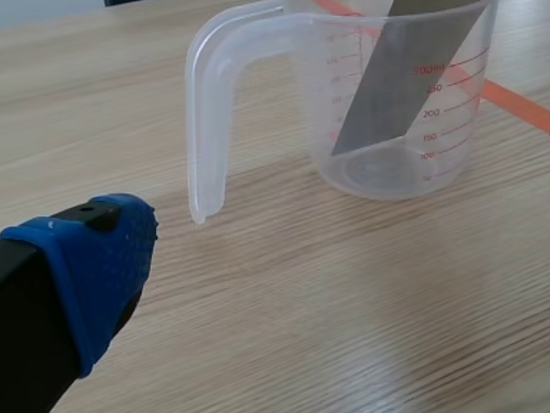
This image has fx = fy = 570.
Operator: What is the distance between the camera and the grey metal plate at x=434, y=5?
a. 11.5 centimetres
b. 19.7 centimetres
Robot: b. 19.7 centimetres
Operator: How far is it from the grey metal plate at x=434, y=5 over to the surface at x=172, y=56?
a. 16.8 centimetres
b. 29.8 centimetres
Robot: b. 29.8 centimetres
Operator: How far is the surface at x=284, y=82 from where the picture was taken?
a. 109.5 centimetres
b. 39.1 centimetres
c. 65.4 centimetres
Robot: b. 39.1 centimetres
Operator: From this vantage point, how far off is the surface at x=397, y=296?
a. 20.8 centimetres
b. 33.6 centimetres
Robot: a. 20.8 centimetres
